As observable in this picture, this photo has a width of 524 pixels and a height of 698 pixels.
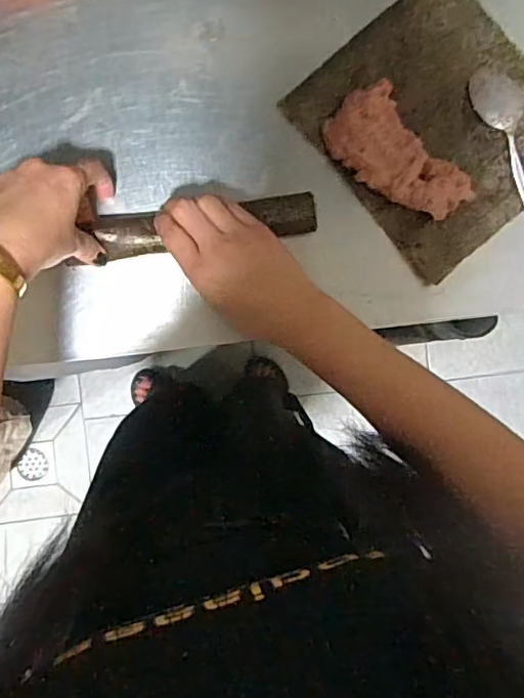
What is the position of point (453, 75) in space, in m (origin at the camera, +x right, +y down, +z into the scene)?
(0.160, -0.230, 0.479)

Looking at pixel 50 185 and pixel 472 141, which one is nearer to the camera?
pixel 50 185

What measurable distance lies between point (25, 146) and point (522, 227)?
42.3 cm

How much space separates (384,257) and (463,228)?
7.0 centimetres

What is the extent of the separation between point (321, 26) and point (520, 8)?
0.665 ft

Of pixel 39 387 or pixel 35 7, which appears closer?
pixel 35 7

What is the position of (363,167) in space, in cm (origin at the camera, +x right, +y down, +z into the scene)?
(8.3, -15.0, 46.9)

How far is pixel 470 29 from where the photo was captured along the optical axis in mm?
481

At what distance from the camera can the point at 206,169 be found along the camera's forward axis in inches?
18.71

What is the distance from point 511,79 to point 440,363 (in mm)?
922

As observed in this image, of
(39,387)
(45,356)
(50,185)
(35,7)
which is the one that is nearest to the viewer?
(50,185)

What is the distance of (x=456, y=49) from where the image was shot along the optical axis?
47.8cm

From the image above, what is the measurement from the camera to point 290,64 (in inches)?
18.69

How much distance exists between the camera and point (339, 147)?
471 millimetres

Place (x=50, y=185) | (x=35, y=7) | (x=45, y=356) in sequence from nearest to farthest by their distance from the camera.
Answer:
1. (x=50, y=185)
2. (x=35, y=7)
3. (x=45, y=356)

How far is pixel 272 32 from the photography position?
0.471 meters

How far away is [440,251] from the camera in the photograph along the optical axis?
49.4 centimetres

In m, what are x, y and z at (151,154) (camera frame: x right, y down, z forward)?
(-0.091, -0.162, 0.469)

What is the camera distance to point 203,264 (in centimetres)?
40.2

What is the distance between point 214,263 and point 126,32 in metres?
0.223

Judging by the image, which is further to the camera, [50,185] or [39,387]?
[39,387]

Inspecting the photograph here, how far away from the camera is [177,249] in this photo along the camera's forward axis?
1.335 feet

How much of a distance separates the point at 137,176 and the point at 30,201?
0.129m
